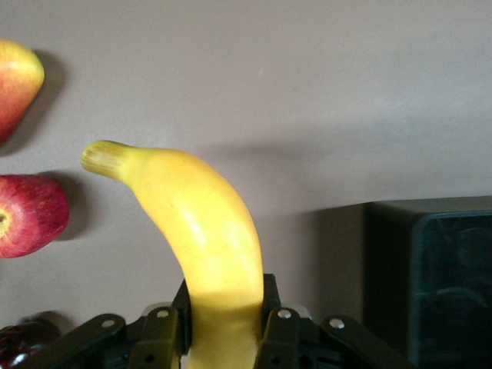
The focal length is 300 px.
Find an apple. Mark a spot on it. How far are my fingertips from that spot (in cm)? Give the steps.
Where the fingertips would meet: at (229, 300), depth ≈ 16.4 cm
Apple: at (34, 211), depth ≈ 23.7 cm
Forward = object depth - fingertip depth = 23.7 - 16.4 = 7.3 cm
Right of the fingertips ≈ -16.1 cm
Down from the fingertips ≈ -4.4 cm
Distance = √(forward² + right² + down²) = √(7.3² + (-16.1)² + (-4.4)²) = 18.2 cm
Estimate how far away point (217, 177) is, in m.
0.14
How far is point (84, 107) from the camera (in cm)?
28.4
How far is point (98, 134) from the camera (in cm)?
28.8
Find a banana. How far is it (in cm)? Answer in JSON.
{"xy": [201, 214], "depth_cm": 12.8}
